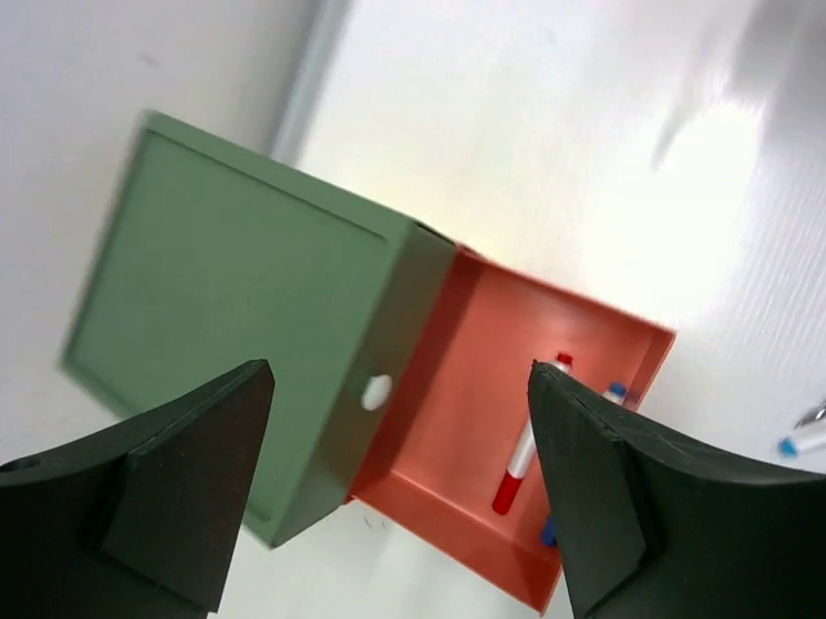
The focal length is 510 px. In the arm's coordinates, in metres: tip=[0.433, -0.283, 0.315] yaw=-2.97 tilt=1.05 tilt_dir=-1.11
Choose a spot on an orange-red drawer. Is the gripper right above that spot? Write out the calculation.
Orange-red drawer: pixel (452, 426)
Where the gripper would land: (568, 367)
Gap right in the picture ≈ -0.072 m
Gap up in the picture ≈ -0.043 m
Picture right, in the arm's axes = (cos(yaw), sin(yaw)) = (cos(-2.97), sin(-2.97)) = (-0.985, -0.171)
Picture up, in the arm's axes = (-sin(yaw), cos(yaw)) = (0.171, -0.985)
Move = gap right × picture right + gap up × picture up = -0.072 × (-0.985, -0.171) + (-0.043) × (0.171, -0.985) = (0.064, 0.055) m
Goal = tip + move = (0.433, -0.283) + (0.064, 0.055) = (0.497, -0.228) m
Distance to move = √(0.064² + 0.055²) = 0.084 m
Lined up (within 0.02 m)? 0.084 ≥ 0.02, so no
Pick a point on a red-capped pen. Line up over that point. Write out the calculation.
Red-capped pen: pixel (523, 458)
Where the gripper would land: (568, 367)
Gap right in the picture ≈ -0.020 m
Gap up in the picture ≈ -0.063 m
Picture right, in the arm's axes = (cos(yaw), sin(yaw)) = (cos(-2.97), sin(-2.97)) = (-0.985, -0.171)
Picture up, in the arm's axes = (-sin(yaw), cos(yaw)) = (0.171, -0.985)
Move = gap right × picture right + gap up × picture up = -0.020 × (-0.985, -0.171) + (-0.063) × (0.171, -0.985) = (0.009, 0.065) m
Goal = tip + move = (0.433, -0.283) + (0.009, 0.065) = (0.442, -0.218) m
Distance to move = √(0.009² + 0.065²) = 0.066 m
Lined up already (within 0.02 m)? 0.066 ≥ 0.02, so no
